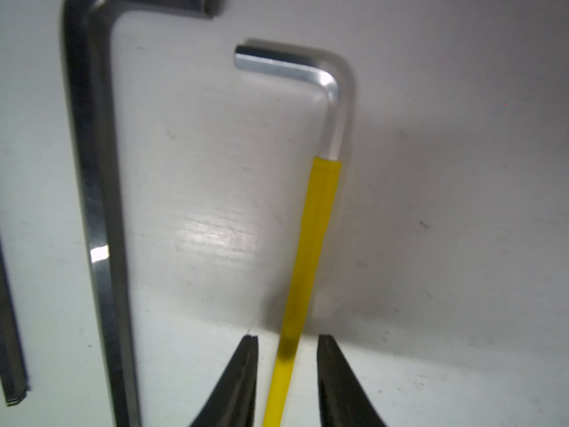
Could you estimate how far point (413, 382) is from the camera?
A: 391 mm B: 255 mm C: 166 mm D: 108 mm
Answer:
D
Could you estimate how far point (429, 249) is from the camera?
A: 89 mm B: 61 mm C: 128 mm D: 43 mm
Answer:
A
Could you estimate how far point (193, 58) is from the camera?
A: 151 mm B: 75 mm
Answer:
B
